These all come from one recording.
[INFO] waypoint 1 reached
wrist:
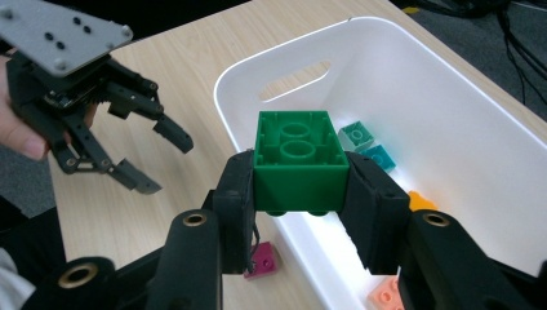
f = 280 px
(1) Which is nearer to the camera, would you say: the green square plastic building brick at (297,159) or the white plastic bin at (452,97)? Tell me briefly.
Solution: The green square plastic building brick.
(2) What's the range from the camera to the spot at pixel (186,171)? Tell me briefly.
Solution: I'd estimate 349mm.
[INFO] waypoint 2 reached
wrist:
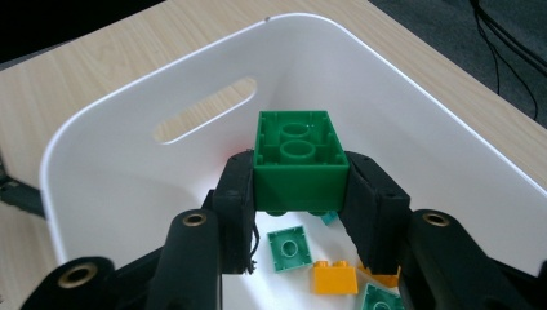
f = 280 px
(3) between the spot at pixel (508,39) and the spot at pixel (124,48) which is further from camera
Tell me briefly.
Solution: The spot at pixel (508,39) sits farther back.
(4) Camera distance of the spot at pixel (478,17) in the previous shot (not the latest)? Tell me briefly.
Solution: Close to 1405mm.
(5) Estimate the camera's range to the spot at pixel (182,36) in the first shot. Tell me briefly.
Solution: Close to 470mm.
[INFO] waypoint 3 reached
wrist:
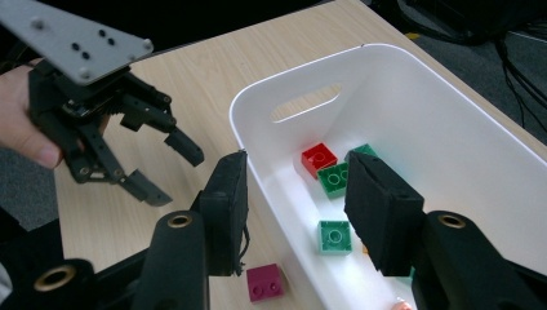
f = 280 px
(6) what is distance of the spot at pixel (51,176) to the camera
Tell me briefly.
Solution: That's 1048mm.
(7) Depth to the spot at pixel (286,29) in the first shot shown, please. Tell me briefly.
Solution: Close to 474mm.
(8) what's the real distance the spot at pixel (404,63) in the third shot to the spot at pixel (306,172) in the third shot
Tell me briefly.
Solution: Best guess: 161mm.
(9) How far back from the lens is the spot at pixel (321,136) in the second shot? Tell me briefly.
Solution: I'd say 121mm.
